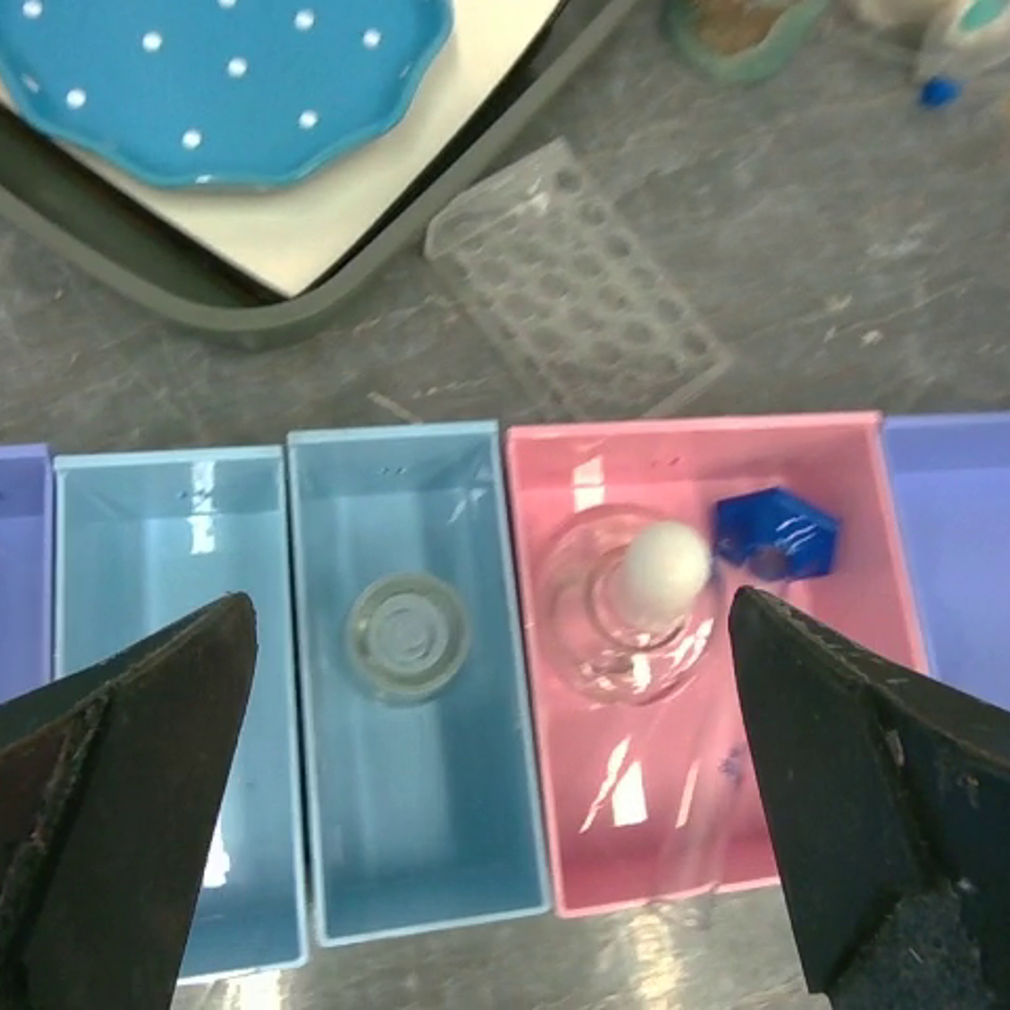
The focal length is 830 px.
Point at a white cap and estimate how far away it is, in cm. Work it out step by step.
Position in the image: (665, 567)
Opposite edges: (626, 555), (697, 596)
Size in the image = sqrt((697 - 626)^2 + (596 - 555)^2) = 82 px
Real size ≈ 2.6 cm
Depth = focal length * real size / size in the image = 830 * 2.6 / 82 = 26.3 cm
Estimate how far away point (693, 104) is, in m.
0.438
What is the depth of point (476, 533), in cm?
35.2
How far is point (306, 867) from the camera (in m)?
0.262
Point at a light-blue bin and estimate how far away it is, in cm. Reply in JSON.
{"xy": [421, 788], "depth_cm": 33.4}
